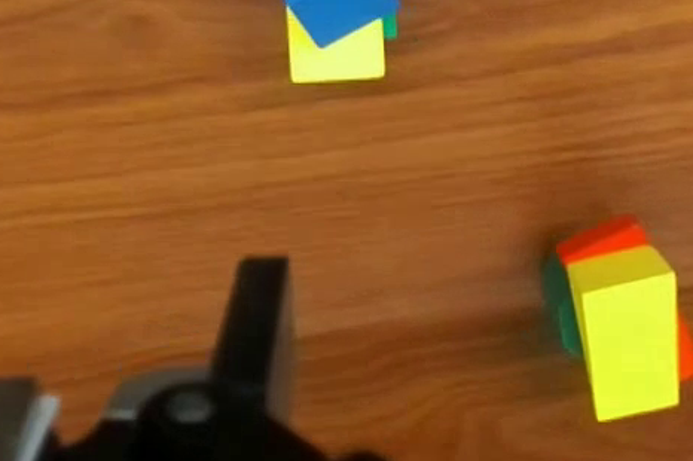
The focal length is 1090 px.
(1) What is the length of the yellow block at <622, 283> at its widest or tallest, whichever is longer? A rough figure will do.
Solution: 2 inches
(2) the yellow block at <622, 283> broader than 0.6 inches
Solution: yes
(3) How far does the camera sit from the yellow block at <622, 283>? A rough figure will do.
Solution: 14 inches
